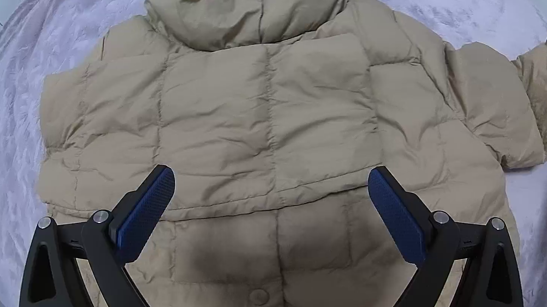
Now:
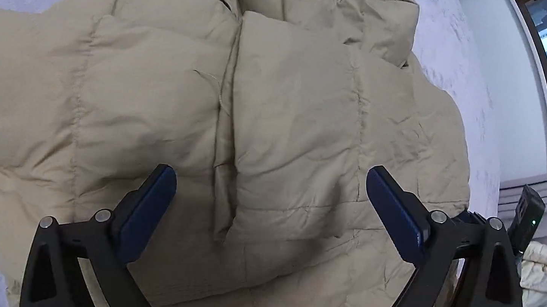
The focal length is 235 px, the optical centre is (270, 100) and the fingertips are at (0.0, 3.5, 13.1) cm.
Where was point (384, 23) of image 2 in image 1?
out of view
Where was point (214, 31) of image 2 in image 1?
[147, 49]
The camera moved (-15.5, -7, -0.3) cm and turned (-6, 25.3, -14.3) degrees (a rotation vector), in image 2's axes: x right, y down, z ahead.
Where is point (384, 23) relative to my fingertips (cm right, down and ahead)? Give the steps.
In image 1: out of view, so can't triangulate
Depth ≈ 19.7 cm
Right of the camera ≈ 11.0 cm
Down from the camera ≈ -7.5 cm
From the fingertips = (right, down, depth) − fingertips = (11.0, -7.5, 19.7) − (0.0, 3.5, 13.1) = (11.0, -11.0, 6.6) cm
Between the fingers? no
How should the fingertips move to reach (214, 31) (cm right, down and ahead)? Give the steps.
In image 1: (147, 49)
Lens distortion: too large to triangulate
Depth ≈ 14.1 cm
Right of the camera ≈ -3.5 cm
Down from the camera ≈ -4.4 cm
From the fingertips = (right, down, depth) − fingertips = (-3.5, -4.4, 14.1) − (0.0, 3.5, 13.1) = (-3.5, -7.9, 1.0) cm
Between the fingers? no
